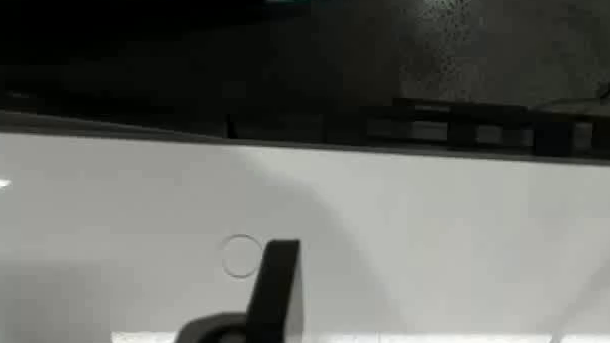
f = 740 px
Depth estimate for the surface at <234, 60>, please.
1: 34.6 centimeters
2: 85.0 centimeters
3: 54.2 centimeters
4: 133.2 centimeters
4
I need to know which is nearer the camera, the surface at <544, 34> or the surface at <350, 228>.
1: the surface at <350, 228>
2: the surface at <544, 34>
1
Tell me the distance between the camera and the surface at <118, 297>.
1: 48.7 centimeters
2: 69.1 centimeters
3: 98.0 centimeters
1
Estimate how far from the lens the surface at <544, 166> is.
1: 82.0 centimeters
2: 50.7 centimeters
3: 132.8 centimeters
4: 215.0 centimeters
2
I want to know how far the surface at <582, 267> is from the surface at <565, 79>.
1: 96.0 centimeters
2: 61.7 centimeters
1
